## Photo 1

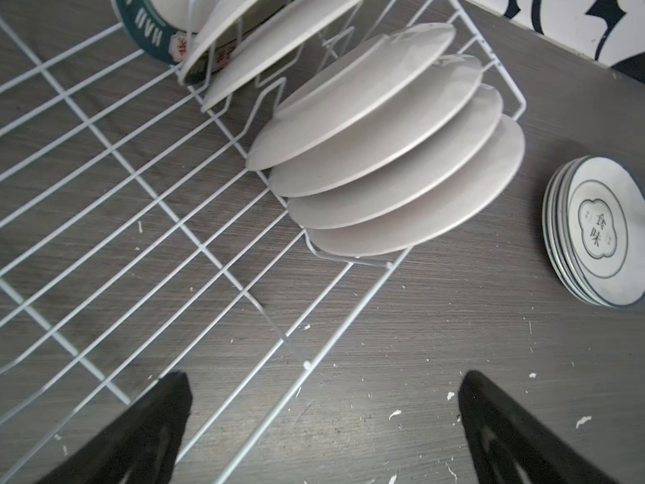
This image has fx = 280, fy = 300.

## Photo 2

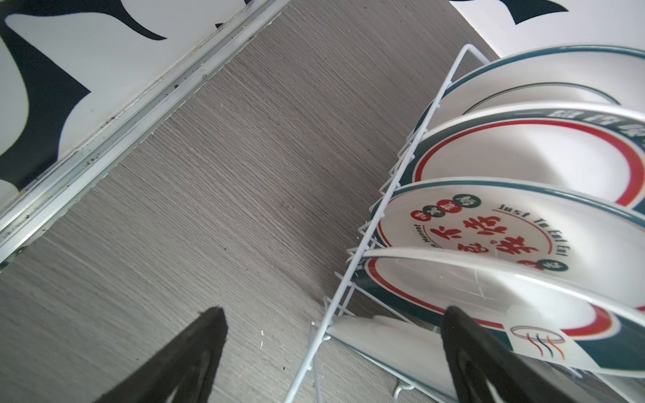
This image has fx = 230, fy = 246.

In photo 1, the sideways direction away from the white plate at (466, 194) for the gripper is left.
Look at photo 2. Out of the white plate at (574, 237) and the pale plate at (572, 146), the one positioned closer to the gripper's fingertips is the white plate.
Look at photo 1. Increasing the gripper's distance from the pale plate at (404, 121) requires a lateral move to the left.
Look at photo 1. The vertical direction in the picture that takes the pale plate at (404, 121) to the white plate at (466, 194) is down.
